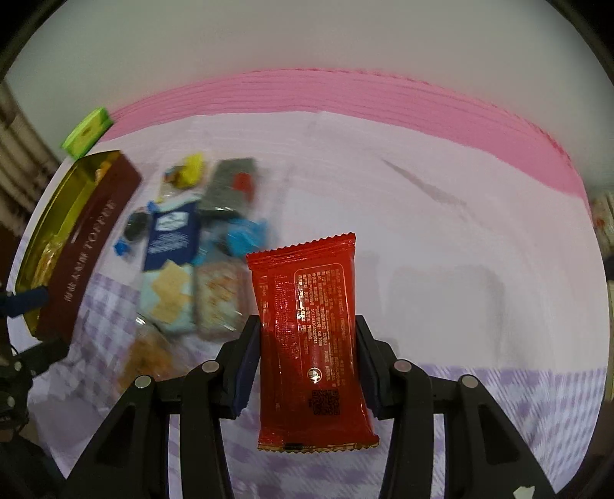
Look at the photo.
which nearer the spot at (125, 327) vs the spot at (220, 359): spot at (220, 359)
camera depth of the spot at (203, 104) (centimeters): 28.1
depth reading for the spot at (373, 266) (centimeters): 15.6
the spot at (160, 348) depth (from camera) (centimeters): 12.3
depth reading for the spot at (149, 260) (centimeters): 15.8
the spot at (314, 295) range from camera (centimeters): 11.0
